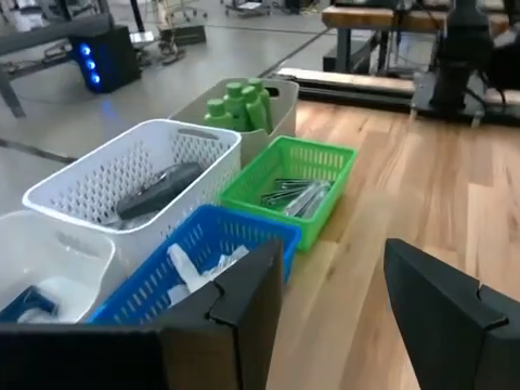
Give me the fingertip distance to the blue basket at (218, 229). (Unit: centimetres) A rough figure will do. Answer: Roughly 27cm.
Give me the fingertip distance to the green basket at (297, 158). (Unit: centimetres) A rough figure will do. Answer: Roughly 38cm.
